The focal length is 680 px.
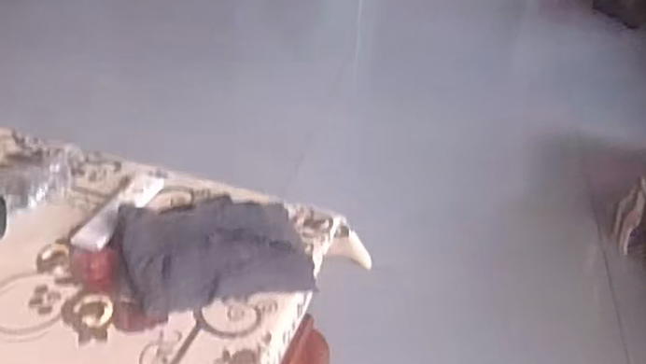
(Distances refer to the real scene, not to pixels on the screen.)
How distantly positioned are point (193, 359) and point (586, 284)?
50.87 inches

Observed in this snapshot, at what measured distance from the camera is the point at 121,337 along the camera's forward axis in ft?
2.127

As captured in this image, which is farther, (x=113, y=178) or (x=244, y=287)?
(x=113, y=178)

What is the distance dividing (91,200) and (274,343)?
0.312m

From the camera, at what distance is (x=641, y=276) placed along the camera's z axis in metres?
1.578

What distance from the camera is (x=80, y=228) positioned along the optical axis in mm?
767

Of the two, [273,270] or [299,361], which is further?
[299,361]

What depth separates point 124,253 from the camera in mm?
716

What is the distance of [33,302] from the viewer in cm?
67.8

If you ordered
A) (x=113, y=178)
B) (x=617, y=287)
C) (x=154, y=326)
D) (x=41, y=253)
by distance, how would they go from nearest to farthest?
(x=154, y=326) → (x=41, y=253) → (x=113, y=178) → (x=617, y=287)

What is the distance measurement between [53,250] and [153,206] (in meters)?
0.122

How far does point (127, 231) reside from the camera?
2.384 feet

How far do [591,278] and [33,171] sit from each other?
1.332 m

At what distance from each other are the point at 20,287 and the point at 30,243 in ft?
0.222

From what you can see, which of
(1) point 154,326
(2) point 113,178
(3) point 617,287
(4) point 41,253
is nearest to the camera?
(1) point 154,326

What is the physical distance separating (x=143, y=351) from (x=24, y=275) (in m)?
0.170

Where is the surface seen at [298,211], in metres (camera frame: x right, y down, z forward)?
(-0.030, 0.036, 0.837)

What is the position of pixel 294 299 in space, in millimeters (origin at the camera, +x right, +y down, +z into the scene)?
(-29, 121, 704)

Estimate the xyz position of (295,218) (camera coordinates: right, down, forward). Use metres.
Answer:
(-0.033, 0.045, 0.827)

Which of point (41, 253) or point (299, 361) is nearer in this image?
point (41, 253)

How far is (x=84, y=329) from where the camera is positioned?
0.655 metres

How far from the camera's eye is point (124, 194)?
2.647ft

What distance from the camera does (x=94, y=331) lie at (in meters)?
0.651
